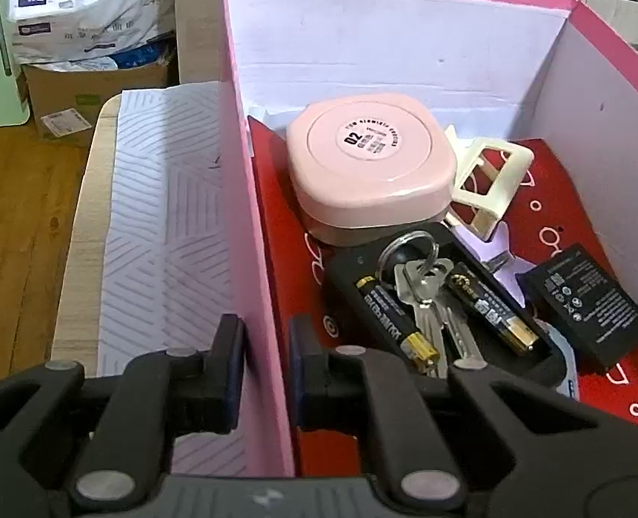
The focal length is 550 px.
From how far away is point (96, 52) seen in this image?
1099 mm

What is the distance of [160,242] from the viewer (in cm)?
25.6

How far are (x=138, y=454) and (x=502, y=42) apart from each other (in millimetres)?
295

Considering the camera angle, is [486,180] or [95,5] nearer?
[486,180]

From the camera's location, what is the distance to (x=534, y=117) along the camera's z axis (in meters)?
0.33

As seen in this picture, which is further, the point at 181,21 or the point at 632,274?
the point at 181,21

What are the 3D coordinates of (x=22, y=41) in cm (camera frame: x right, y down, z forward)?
(-61.8, -44.9, 97.5)

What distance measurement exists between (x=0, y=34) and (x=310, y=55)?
1.22 metres

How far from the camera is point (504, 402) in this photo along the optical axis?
0.285 feet

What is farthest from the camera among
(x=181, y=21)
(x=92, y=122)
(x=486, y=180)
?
(x=92, y=122)

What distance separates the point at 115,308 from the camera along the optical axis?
231mm

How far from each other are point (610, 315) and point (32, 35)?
1.14m

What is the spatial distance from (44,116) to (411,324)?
1.26 m

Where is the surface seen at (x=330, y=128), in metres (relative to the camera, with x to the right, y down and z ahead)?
(0.005, -0.059, 0.247)

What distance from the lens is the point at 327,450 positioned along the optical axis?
168mm

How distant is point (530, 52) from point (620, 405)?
0.663ft

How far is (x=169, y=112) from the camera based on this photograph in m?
0.32

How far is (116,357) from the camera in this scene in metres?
0.22

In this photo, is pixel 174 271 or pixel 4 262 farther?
pixel 4 262

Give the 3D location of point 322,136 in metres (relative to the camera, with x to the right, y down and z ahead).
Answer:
(0.002, -0.055, 0.245)

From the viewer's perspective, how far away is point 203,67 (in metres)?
1.03

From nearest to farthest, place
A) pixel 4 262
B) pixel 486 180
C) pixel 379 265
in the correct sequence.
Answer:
pixel 379 265, pixel 486 180, pixel 4 262

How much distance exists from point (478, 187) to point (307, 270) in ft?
0.35
